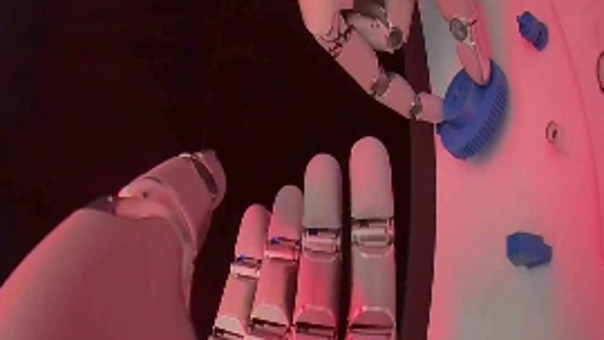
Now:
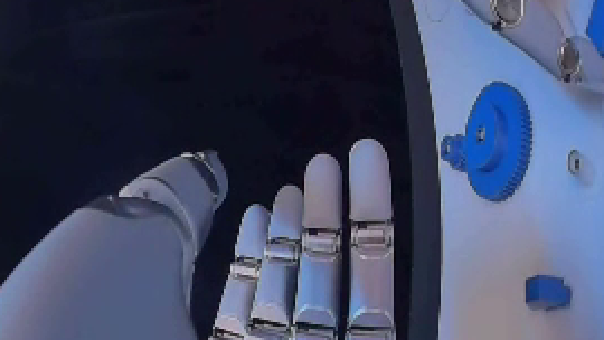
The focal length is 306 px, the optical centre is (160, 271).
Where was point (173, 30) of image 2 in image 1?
[181, 9]
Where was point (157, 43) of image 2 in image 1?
[165, 21]
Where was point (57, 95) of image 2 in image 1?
[65, 71]
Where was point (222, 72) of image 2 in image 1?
[229, 51]
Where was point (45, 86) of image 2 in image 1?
[54, 62]
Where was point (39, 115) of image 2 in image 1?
[47, 91]
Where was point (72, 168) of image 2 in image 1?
[81, 143]
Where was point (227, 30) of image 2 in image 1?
[234, 10]
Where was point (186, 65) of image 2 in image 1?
[194, 44]
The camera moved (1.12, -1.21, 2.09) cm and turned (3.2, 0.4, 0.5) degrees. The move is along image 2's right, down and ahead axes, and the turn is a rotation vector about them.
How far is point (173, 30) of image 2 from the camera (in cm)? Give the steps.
In image 1: (181, 9)
Lens distortion: too large to triangulate
Estimated depth ≈ 63.2 cm
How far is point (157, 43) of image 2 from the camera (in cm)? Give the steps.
In image 1: (165, 21)
Lens distortion: too large to triangulate
Estimated depth ≈ 64.2 cm
